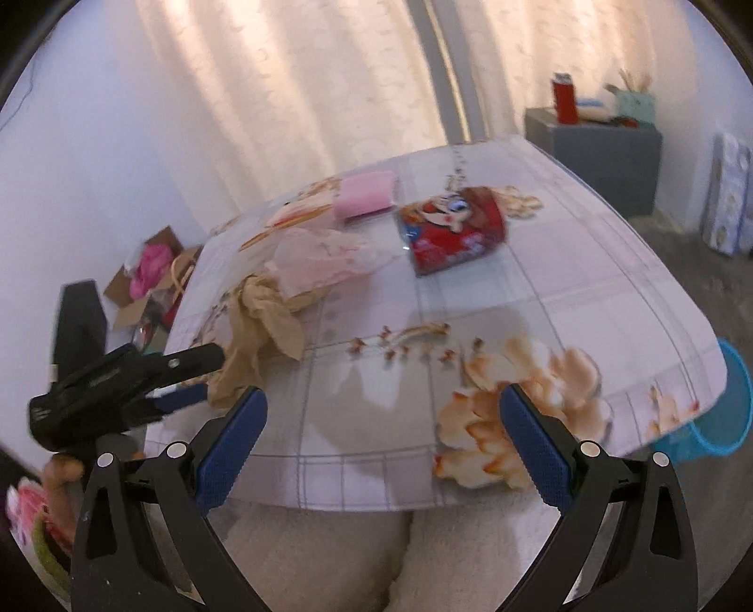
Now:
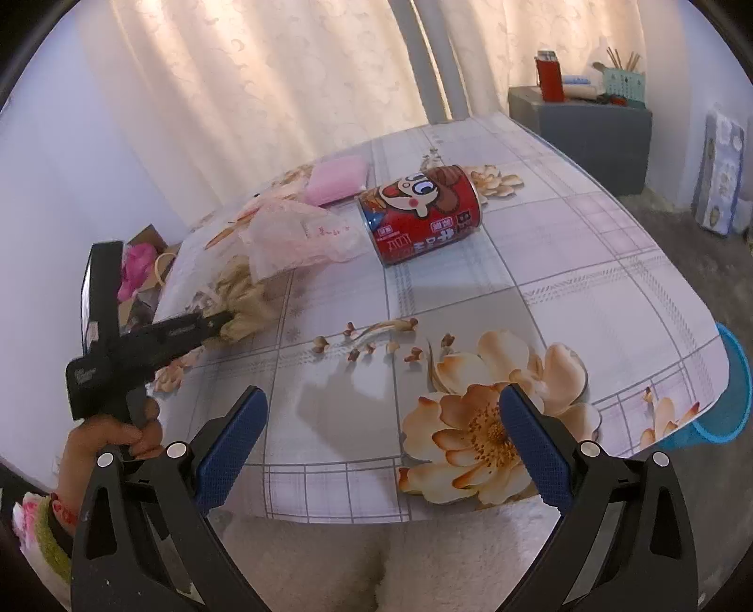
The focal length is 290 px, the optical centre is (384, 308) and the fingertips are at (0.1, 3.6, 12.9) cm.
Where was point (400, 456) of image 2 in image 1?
[435, 444]
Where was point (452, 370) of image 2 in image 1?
[482, 369]
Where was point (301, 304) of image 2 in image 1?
[335, 308]
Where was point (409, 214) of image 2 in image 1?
[444, 229]
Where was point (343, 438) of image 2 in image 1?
[378, 430]
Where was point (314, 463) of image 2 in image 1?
[350, 453]
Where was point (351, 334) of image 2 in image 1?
[387, 336]
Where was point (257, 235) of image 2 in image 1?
[282, 254]
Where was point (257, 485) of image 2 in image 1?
[291, 475]
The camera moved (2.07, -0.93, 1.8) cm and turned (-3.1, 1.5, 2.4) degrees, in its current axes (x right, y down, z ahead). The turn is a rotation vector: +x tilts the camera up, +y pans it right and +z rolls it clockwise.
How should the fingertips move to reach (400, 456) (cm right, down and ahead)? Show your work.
In image 1: (435, 444)
Lens distortion: small
With the camera's turn undone = (435, 444) rotated by (3.1, -1.5, -2.4) degrees = (431, 423)
Shift in y = 423 - 456 = -33 px
Pixels from centre = 423 - 308 = 115 px
Depth = (focal length × move down - pixels from centre × move ahead) / shift = (290 × (-0.93) - 115 × 1.8) / (-33) = (-269.7 - 207) / (-33) = -476.7 / (-33) = 14.4 cm
Right of the camera ≈ 0.9 cm
Down from the camera ≈ 8.1 cm
Offset = (right, down, depth) - fingertips = (0.9, 8.1, 14.4) - (0.1, 3.6, 12.9) = (0.8, 4.5, 1.5) cm
Between the fingers? no
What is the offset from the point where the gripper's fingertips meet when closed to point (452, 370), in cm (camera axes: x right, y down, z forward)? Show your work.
In image 1: (482, 369)
Lens distortion: too large to triangulate
Depth ≈ 16.6 cm
Right of the camera ≈ 4.1 cm
Down from the camera ≈ 3.7 cm
Offset = (right, down, depth) - fingertips = (4.1, 3.7, 16.6) - (0.1, 3.6, 12.9) = (4.0, 0.1, 3.7) cm
Between the fingers? no
